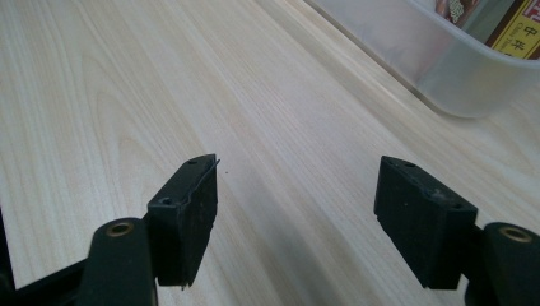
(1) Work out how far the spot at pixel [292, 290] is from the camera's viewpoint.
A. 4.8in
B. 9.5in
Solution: A
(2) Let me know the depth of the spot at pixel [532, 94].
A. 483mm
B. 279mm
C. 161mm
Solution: C
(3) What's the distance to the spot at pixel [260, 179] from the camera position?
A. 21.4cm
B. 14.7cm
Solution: B
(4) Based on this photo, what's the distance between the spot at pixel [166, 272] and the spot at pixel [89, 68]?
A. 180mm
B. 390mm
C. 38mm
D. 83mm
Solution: A
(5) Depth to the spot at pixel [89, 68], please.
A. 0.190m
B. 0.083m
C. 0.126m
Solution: A
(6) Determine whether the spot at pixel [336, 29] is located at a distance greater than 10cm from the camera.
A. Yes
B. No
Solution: A
